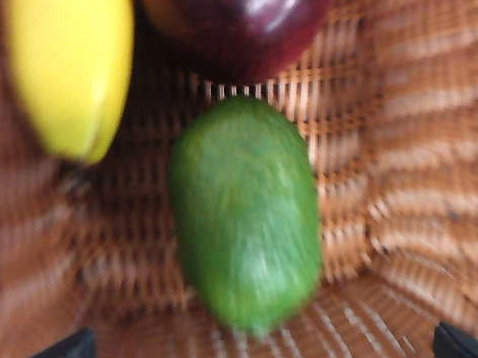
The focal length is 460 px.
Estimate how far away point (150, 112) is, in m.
0.193
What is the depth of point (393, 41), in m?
0.191
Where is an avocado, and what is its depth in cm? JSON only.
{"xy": [246, 214], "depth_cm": 15.5}
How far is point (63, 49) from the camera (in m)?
0.148
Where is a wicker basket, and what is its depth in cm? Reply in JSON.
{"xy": [422, 188], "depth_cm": 19.0}
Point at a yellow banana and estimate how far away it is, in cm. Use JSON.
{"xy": [73, 66], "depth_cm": 15.0}
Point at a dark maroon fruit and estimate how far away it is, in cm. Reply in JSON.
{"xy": [239, 21], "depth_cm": 14.7}
